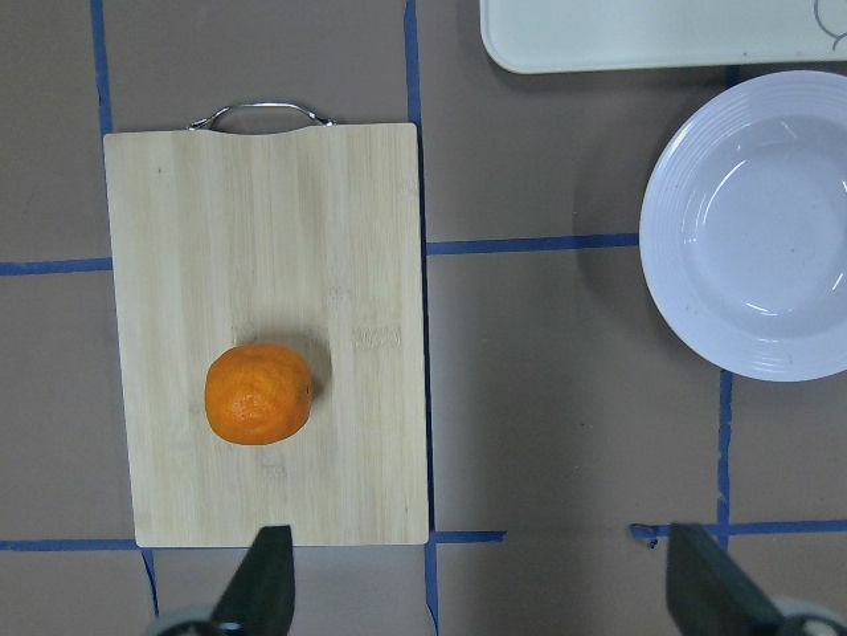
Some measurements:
Compared with the jaws, the orange at (x=260, y=391) is off to the left.
Ignoring sideways offset, the white round plate at (x=743, y=241) is ahead of the fingertips along the gripper's axis by 31.8cm.
Along where the gripper points, the separation between its tips and the orange at (x=260, y=391) is 26.4cm.
Relative to the jaws, the side-to-side position of the white round plate at (x=743, y=241) is 23.0cm to the right.
